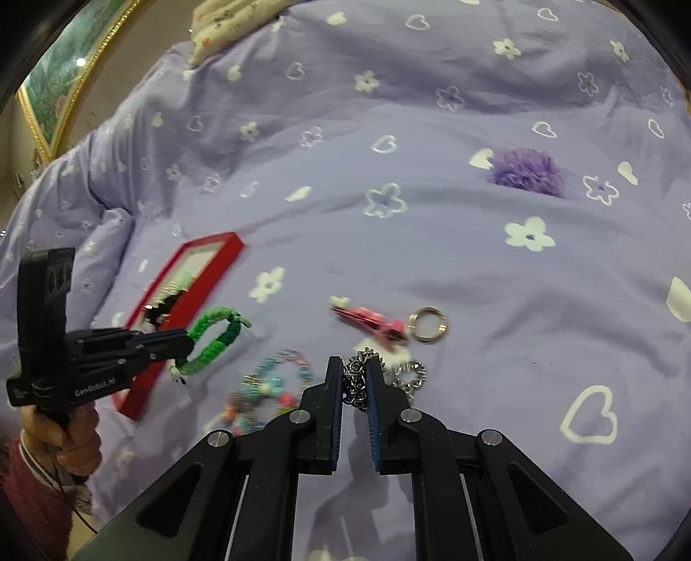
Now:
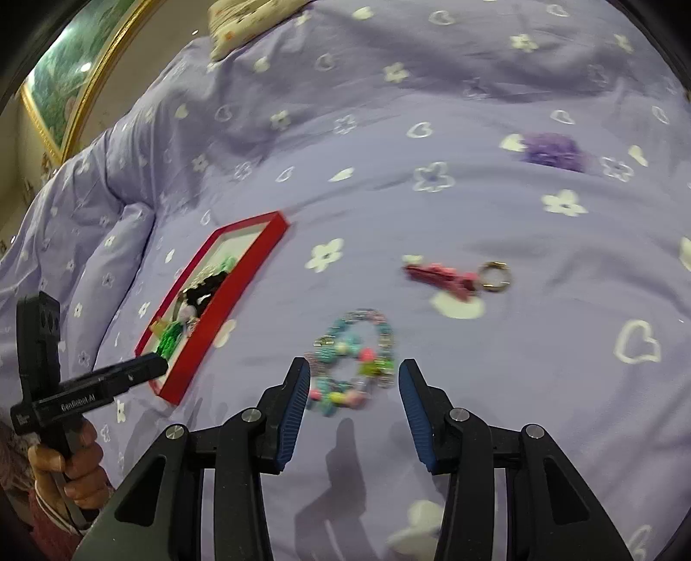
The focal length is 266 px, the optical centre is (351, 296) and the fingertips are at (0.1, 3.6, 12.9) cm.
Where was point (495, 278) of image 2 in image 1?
[428, 327]
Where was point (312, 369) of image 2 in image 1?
[240, 407]
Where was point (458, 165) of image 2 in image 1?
[413, 187]
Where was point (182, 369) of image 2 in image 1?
[140, 387]
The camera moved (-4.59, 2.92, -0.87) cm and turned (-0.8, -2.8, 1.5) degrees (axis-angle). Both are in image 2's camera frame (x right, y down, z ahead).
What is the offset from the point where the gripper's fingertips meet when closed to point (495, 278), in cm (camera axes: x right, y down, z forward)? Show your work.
Match in image 1: (428, 327)
Lens distortion: too large to triangulate
Depth by eye: about 17.2 cm
Right of the camera: about 10.4 cm
Down from the camera: about -1.2 cm
Offset = (right, down, depth) - fingertips = (10.4, -1.2, 17.2) - (0.1, 3.6, 12.9) = (10.3, -4.8, 4.3) cm
Would the fingertips close on that exact spot? no
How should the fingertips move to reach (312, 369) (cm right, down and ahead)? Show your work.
Match in image 1: (240, 407)
Lens distortion: too large to triangulate
Depth by eye: about 18.8 cm
Right of the camera: about -2.8 cm
Down from the camera: about 5.4 cm
Offset = (right, down, depth) - fingertips = (-2.8, 5.4, 18.8) - (0.1, 3.6, 12.9) = (-2.9, 1.8, 5.9) cm
Would the fingertips close on that exact spot? no
